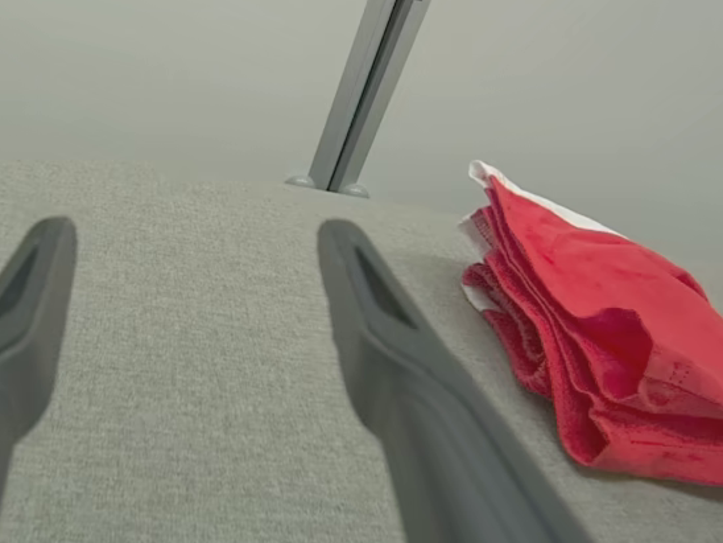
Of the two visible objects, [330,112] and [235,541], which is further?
[330,112]

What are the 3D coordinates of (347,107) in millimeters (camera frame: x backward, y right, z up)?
(-754, -15, 191)

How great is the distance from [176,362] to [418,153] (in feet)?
1.960

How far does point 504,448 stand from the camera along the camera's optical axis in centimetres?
7.4

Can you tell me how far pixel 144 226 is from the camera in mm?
346

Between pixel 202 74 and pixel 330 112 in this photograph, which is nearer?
pixel 202 74

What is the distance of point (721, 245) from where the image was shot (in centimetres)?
99.8

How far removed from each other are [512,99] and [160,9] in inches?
16.68

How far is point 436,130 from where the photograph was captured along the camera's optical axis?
801 mm

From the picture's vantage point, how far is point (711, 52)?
82.1 centimetres

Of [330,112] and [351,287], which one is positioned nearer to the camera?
[351,287]

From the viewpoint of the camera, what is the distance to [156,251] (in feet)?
1.078

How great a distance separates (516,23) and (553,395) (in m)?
0.553

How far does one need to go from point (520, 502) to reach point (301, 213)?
14.56 inches

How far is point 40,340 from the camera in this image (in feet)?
0.260

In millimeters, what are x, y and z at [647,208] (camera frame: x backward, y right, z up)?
(-937, 365, 87)

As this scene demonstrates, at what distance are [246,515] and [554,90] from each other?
0.703m

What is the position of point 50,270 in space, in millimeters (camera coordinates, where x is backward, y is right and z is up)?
(-86, -44, 0)

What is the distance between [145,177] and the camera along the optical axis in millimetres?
407

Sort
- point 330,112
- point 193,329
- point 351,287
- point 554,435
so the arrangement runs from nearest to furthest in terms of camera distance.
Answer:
point 351,287 → point 193,329 → point 554,435 → point 330,112

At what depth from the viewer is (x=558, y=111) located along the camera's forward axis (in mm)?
823

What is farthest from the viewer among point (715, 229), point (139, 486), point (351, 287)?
point (715, 229)

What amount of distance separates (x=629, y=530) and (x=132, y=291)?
22.5 centimetres
